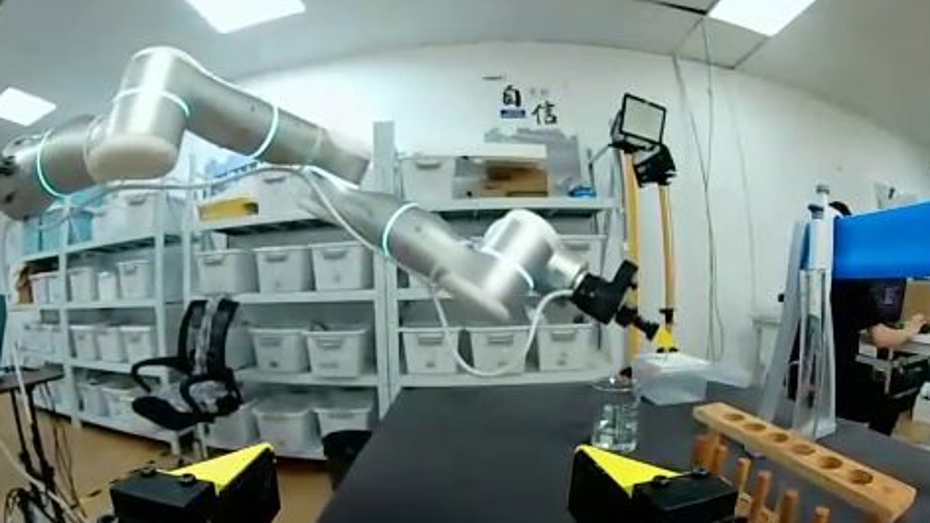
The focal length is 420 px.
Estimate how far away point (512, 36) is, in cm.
233.2
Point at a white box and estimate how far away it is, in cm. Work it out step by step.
Position in the image: (342, 263)
Edges: (313, 268), (373, 264)
Apparent span = √((373 - 313)² + (268 - 264)²) = 60 px
True span ≈ 30.1 cm
Depth = focal length · true span / apparent span = 420 · 30.1 / 60 = 210.7 cm
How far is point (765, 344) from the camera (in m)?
2.057
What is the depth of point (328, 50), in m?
2.459
